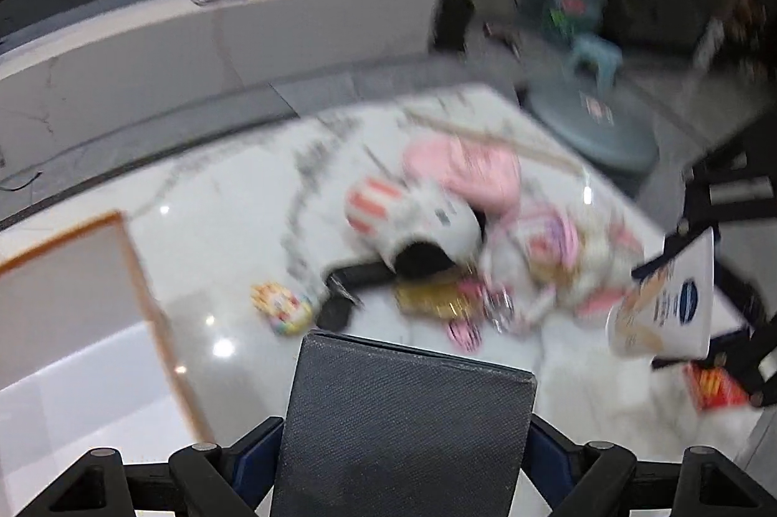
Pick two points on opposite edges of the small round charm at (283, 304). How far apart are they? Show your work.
Real size ≈ 3.2 cm
Endpoints: (265, 320), (298, 293)
Apparent size = √((298 − 265)² + (320 − 293)²) = 43 px
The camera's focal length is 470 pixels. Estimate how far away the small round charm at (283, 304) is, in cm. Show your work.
Distance = focal length × real size ÷ apparent size = 470 × 3.2 ÷ 43 = 35.0 cm
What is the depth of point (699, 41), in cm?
245.3
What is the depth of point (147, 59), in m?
0.984
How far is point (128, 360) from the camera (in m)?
0.304
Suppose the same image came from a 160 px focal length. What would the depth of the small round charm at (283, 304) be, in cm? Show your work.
Distance = focal length × real size ÷ apparent size = 160 × 3.2 ÷ 43 = 11.9 cm
